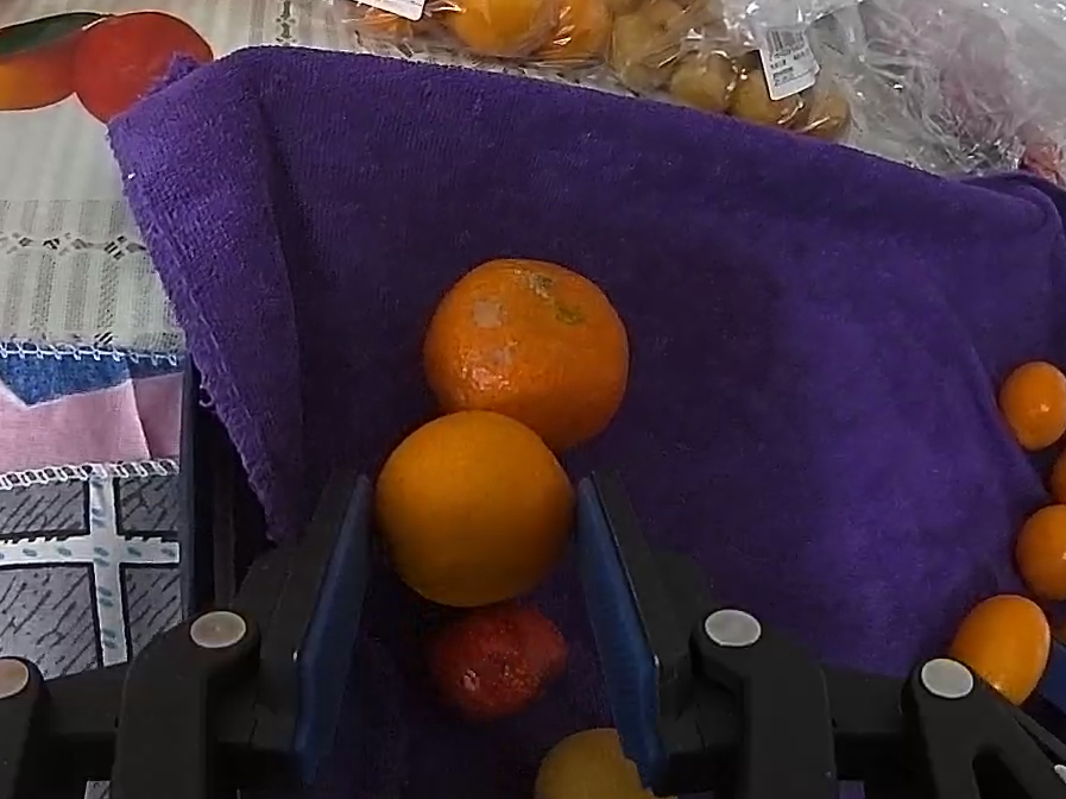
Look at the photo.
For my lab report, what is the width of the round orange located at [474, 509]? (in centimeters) 3.1 centimeters
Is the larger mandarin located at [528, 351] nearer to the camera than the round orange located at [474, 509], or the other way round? The round orange
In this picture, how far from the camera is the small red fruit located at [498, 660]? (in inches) 4.5 inches
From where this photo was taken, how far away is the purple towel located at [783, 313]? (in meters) 0.204 meters
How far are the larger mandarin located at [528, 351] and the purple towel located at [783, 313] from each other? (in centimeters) 10.8 centimeters
